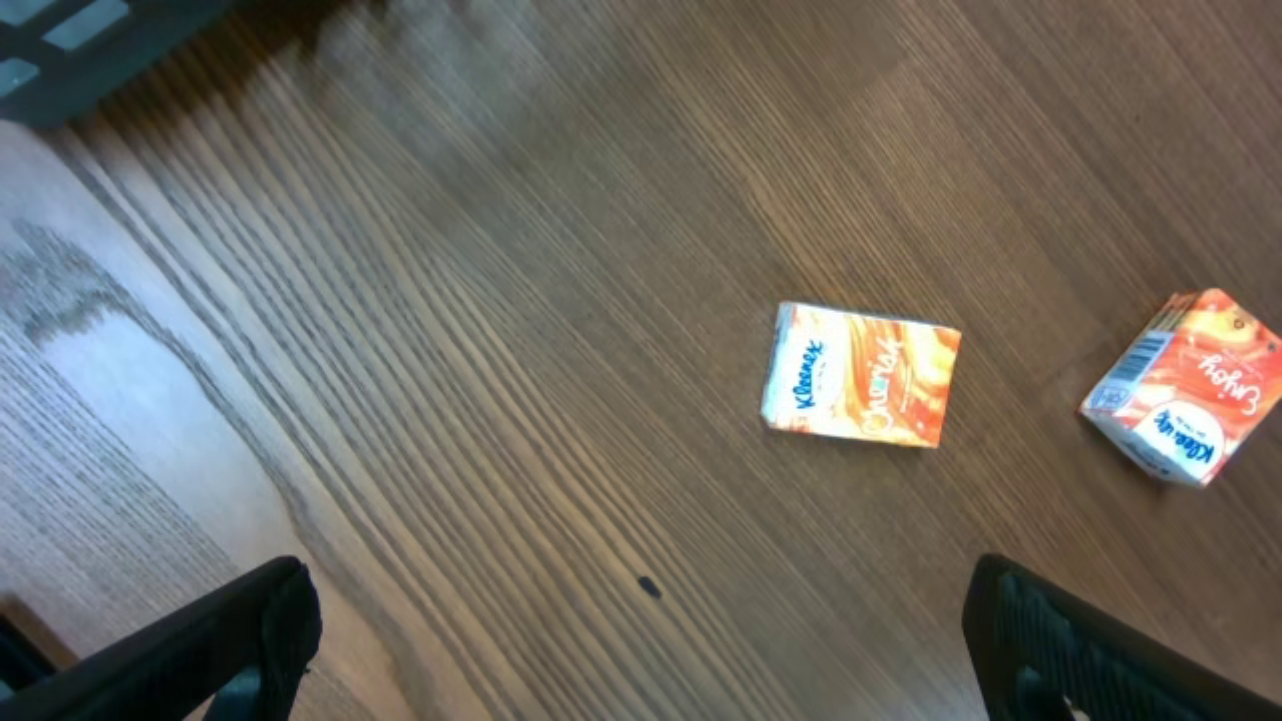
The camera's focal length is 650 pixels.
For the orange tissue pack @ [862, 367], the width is 50 mm.
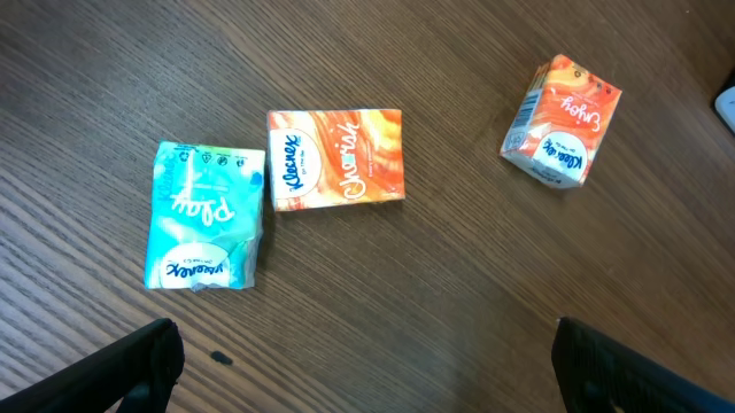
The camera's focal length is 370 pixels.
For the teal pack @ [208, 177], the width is 49 mm.
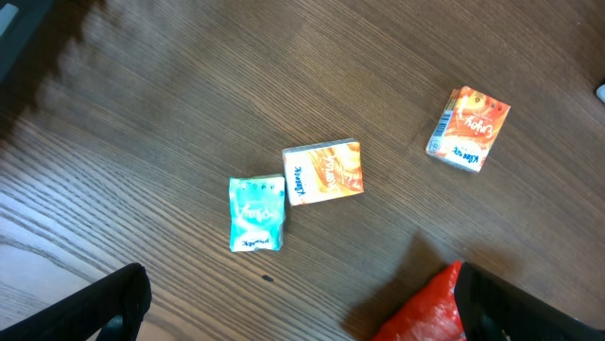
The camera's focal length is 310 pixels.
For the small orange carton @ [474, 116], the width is 56 mm.
